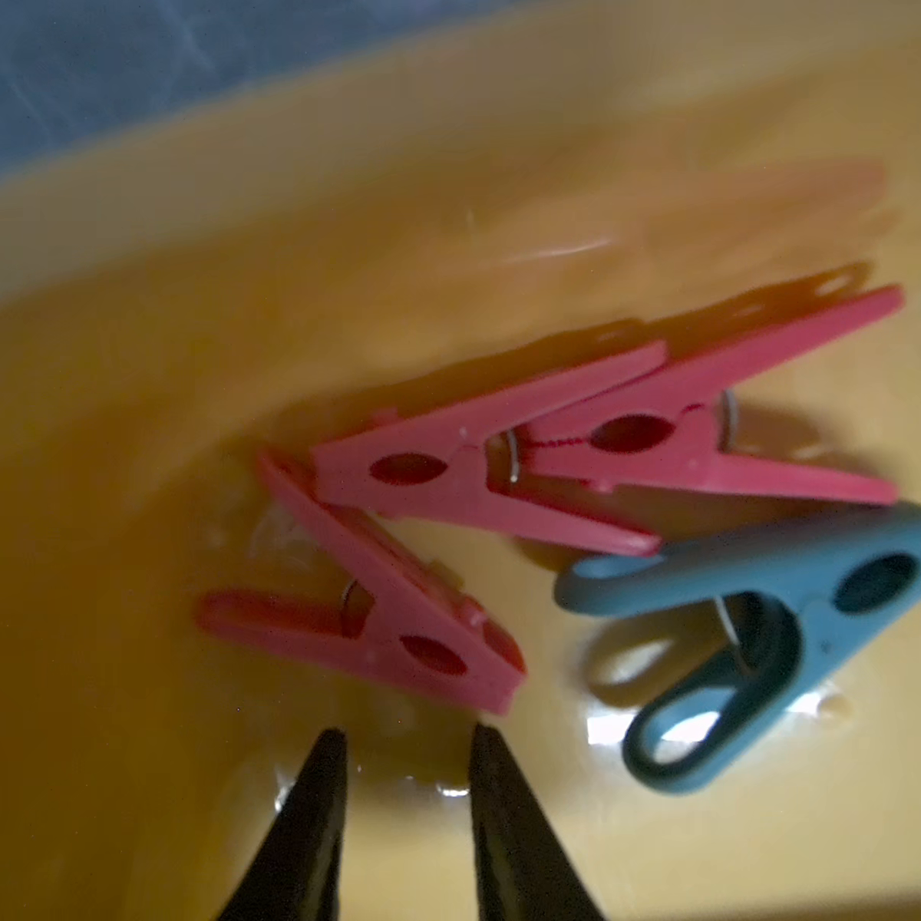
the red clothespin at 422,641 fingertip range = 0.019 m
